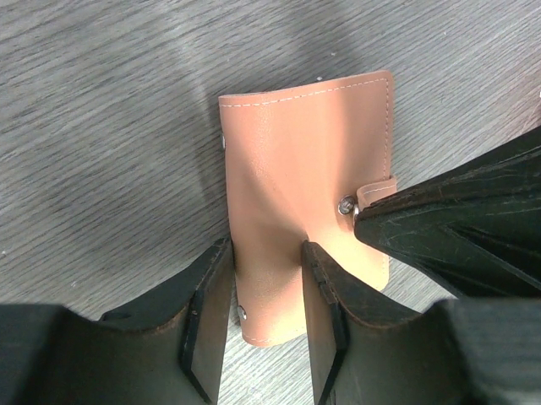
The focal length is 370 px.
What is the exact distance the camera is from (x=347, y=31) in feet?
0.502

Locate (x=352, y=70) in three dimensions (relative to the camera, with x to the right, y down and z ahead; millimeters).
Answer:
(36, -58, 160)

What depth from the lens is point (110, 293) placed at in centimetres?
13.4

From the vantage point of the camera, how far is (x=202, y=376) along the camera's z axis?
0.085 metres

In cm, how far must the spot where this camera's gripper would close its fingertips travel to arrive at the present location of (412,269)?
11.6

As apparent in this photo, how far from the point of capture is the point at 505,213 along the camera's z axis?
101 mm

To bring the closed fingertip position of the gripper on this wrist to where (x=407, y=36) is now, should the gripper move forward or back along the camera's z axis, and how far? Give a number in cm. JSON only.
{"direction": "forward", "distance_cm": 2.0}

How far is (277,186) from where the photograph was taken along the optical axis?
0.135 meters

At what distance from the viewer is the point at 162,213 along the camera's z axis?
5.33 inches

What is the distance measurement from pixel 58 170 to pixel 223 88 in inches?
2.44

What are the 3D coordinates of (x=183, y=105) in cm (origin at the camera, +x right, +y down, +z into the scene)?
(-3.1, -3.4, 12.9)

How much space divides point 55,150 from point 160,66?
43 millimetres

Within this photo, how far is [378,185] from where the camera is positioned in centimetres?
15.8

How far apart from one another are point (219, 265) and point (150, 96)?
0.200 feet

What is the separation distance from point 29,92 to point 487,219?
14.0cm

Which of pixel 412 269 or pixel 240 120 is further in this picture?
pixel 412 269

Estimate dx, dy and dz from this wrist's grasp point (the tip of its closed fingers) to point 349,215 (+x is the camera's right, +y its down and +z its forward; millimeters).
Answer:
(37, -13, 8)

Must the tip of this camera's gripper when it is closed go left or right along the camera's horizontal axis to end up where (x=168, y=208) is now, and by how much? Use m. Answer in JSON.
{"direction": "left", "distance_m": 0.035}

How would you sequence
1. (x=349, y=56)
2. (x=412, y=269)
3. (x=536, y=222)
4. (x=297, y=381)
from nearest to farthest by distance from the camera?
1. (x=536, y=222)
2. (x=349, y=56)
3. (x=297, y=381)
4. (x=412, y=269)

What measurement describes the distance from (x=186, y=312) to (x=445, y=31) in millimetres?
183

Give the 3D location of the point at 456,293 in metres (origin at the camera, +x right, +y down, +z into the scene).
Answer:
(0.064, 0.032, 0.126)

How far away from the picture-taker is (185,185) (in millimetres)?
137

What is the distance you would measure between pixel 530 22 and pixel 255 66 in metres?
0.183

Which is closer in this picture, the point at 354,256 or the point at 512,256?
the point at 512,256

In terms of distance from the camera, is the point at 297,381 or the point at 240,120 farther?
the point at 297,381

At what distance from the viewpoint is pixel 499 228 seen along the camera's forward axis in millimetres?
107

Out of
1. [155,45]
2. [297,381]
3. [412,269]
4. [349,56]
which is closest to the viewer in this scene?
[155,45]
